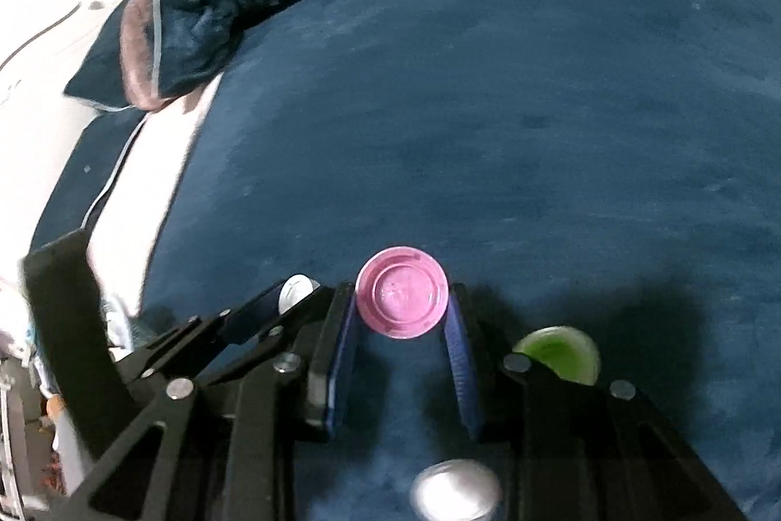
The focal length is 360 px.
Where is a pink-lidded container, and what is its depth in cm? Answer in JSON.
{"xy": [403, 293], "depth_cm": 11.8}
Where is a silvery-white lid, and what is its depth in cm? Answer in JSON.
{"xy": [456, 496], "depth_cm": 12.7}
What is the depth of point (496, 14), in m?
0.275
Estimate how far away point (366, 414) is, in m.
0.184
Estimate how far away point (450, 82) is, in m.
0.268
